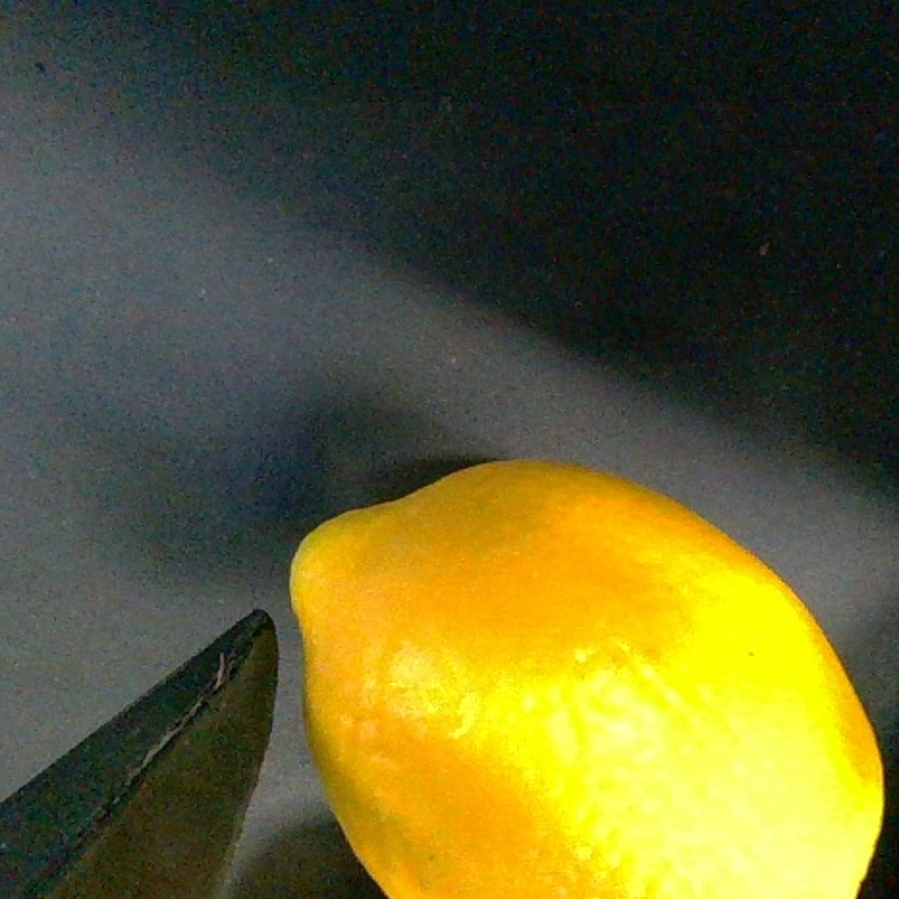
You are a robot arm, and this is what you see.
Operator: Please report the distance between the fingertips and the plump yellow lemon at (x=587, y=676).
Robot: 24 mm
